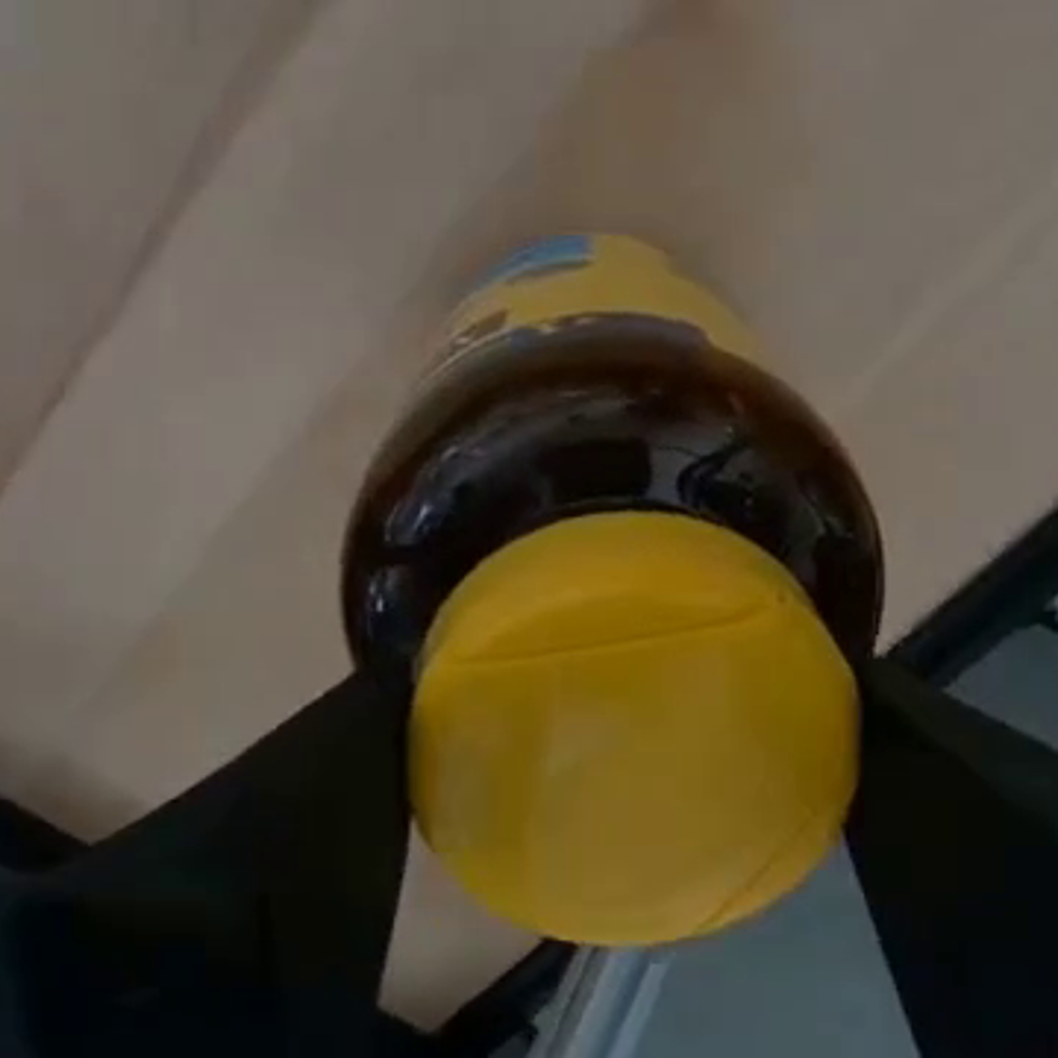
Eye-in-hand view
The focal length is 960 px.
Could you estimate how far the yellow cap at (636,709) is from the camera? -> about 9.1 centimeters
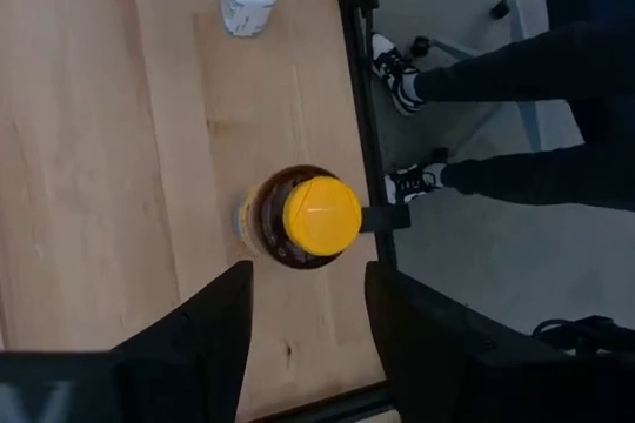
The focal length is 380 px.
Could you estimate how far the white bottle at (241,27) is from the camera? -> about 33.8 centimeters
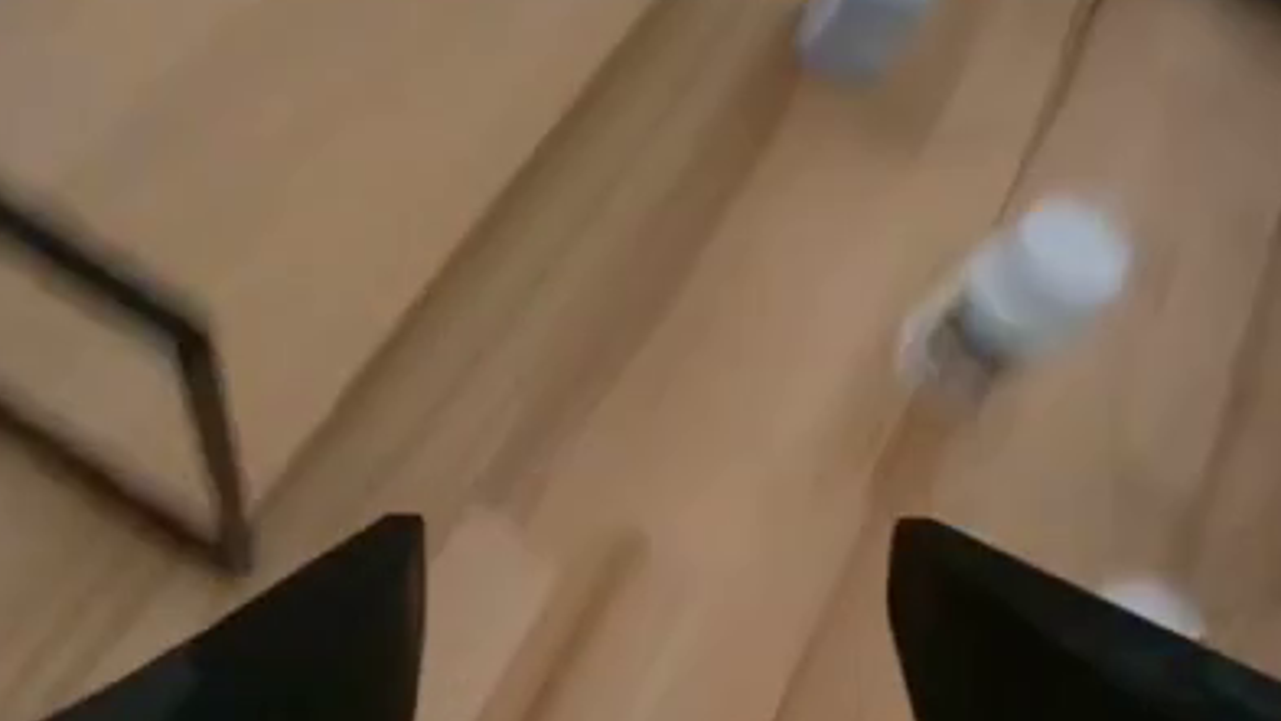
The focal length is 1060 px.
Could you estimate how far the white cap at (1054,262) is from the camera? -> about 37.8 centimeters
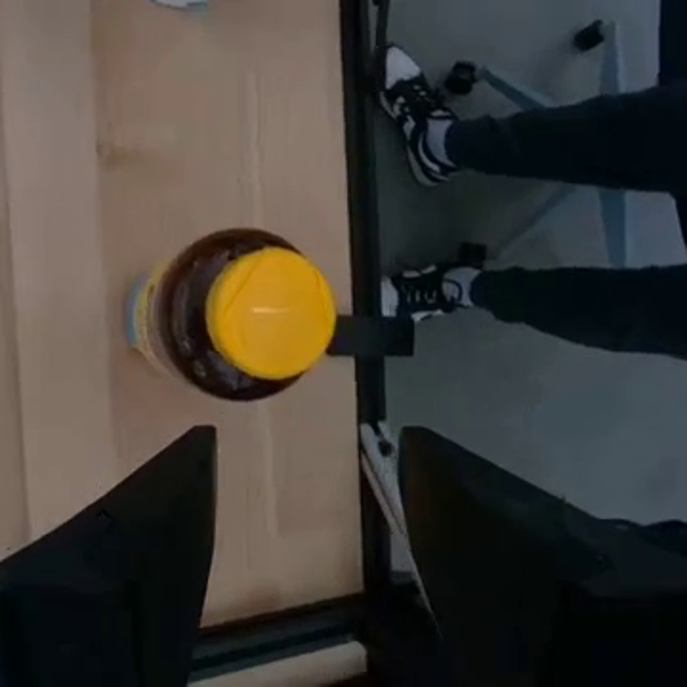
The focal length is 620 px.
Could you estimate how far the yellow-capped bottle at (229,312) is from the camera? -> about 22.1 centimeters
